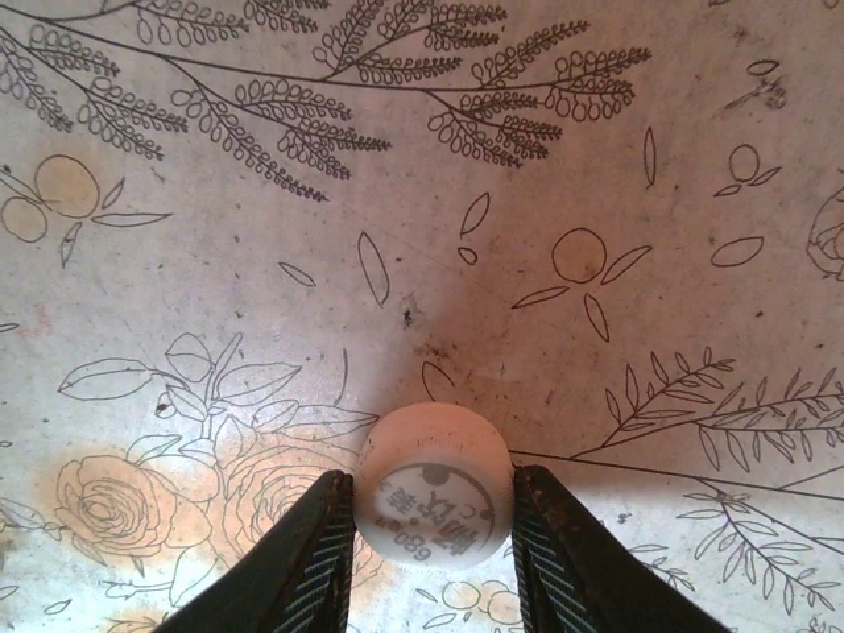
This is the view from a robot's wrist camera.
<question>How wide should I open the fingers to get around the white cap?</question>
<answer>28 millimetres.</answer>
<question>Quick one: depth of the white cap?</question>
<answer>89 millimetres.</answer>
